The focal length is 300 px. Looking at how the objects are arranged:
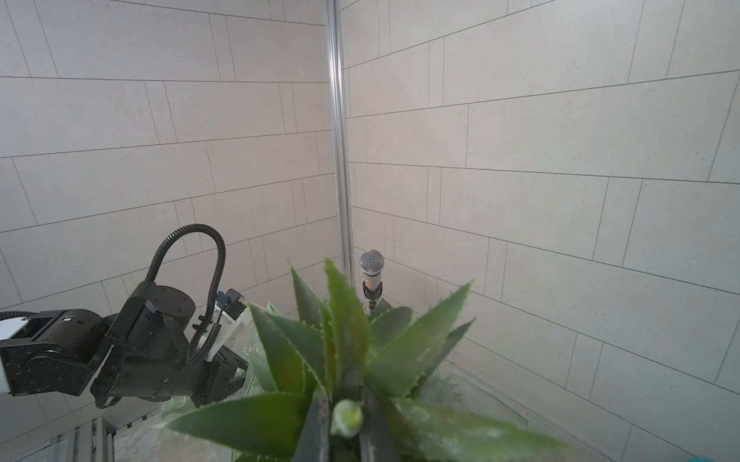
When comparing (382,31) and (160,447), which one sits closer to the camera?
(160,447)

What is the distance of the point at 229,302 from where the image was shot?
41.8cm

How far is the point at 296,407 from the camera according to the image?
3.82 inches

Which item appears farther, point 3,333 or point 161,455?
point 161,455

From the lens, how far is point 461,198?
2.227 ft

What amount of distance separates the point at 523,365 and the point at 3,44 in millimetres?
1108

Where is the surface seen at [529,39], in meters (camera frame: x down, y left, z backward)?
(-0.288, -0.253, -0.515)

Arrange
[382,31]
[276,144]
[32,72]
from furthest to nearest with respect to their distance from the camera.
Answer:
[276,144], [382,31], [32,72]

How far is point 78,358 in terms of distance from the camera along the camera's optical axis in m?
0.281

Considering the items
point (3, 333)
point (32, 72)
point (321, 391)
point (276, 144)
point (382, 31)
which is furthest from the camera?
point (276, 144)

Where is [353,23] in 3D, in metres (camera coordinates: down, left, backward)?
(-0.498, 0.047, -0.779)

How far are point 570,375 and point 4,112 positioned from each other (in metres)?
1.106

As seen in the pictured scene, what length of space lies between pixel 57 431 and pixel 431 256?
0.933 meters

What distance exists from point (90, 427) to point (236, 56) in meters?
0.868

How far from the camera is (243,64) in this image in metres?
0.710

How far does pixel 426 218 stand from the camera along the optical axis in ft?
2.505

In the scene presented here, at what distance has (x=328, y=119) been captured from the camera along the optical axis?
0.895 metres

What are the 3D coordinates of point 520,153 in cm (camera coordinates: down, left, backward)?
(-12.9, -26.5, -56.7)

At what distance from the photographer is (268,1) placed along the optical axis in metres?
0.720

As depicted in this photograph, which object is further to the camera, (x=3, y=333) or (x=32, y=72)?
(x=32, y=72)

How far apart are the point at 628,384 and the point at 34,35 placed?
115.0 centimetres

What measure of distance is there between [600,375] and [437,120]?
0.536 meters

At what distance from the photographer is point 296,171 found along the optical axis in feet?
2.821
